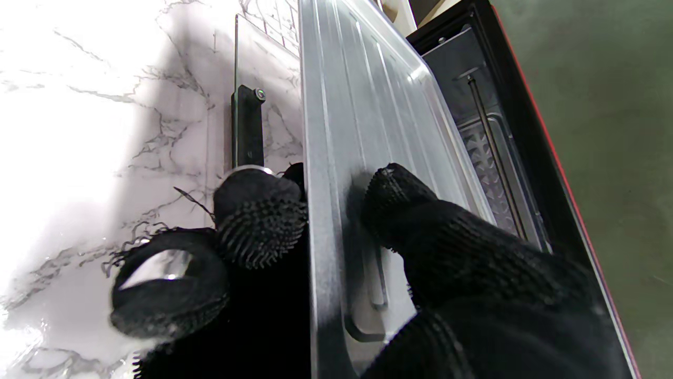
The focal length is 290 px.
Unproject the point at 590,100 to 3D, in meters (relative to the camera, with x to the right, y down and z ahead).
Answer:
(0.485, -0.173, 0.529)

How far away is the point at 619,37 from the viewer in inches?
20.39

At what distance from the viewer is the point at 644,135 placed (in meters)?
0.460

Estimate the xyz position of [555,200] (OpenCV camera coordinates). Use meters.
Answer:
(0.154, 0.005, 0.194)

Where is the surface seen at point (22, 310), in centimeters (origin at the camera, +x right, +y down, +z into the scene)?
(-13.2, 5.1, 12.1)

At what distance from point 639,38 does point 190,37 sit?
0.728 m

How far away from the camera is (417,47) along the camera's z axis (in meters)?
0.291

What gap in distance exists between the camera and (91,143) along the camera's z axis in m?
0.159

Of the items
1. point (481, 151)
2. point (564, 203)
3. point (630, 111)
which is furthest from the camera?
point (630, 111)

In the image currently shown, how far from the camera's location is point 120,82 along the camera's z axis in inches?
7.11

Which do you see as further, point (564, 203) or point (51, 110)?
point (564, 203)

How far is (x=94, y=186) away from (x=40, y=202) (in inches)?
0.92

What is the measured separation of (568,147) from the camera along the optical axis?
53.1cm

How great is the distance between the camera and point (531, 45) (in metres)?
0.631

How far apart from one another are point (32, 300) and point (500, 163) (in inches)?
16.97

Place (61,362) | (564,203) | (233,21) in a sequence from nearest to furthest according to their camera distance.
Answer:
(61,362) → (564,203) → (233,21)

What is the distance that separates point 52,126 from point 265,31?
0.755 ft

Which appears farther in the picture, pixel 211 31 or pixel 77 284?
pixel 211 31

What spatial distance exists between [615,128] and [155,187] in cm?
68.7

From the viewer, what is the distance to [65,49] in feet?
0.532

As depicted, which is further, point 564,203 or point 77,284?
point 564,203

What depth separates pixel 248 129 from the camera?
0.222 meters

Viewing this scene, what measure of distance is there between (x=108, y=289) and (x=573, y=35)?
834 millimetres
